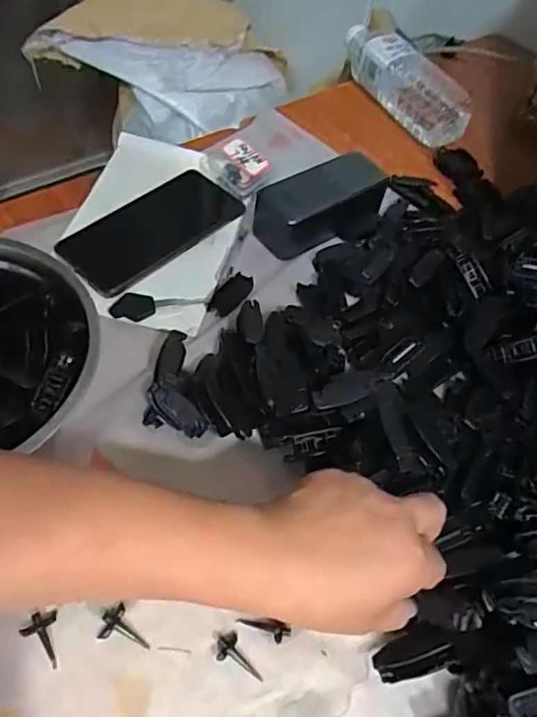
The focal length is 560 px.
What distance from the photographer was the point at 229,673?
0.327m

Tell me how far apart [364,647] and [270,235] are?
34.9cm

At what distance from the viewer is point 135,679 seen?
321 millimetres

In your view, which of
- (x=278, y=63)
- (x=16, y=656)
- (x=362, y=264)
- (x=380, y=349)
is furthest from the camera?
(x=278, y=63)

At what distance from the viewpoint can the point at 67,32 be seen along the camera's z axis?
1000 millimetres

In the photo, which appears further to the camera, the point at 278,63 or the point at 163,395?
the point at 278,63

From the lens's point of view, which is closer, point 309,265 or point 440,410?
point 440,410

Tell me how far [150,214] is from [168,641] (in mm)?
356

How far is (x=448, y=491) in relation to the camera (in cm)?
36.9

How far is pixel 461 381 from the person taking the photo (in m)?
0.449

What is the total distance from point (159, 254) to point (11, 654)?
315mm

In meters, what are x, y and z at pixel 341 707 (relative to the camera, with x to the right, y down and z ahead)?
(0.042, 0.201, 0.320)

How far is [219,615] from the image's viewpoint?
1.120ft

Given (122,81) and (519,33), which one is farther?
(122,81)

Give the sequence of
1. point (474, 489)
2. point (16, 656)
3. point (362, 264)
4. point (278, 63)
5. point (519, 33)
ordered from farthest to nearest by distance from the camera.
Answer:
point (278, 63), point (519, 33), point (362, 264), point (474, 489), point (16, 656)

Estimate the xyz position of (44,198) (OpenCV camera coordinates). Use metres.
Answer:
(-0.209, -0.149, 0.522)

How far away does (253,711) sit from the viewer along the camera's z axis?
1.041 ft

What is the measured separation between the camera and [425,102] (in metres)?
0.637

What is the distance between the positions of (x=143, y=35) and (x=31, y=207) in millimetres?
657

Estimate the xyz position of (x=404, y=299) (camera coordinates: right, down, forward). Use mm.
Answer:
(114, -49, 466)

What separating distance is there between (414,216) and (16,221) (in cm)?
37.3

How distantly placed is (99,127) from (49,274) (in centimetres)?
107.5

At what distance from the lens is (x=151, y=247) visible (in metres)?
0.489
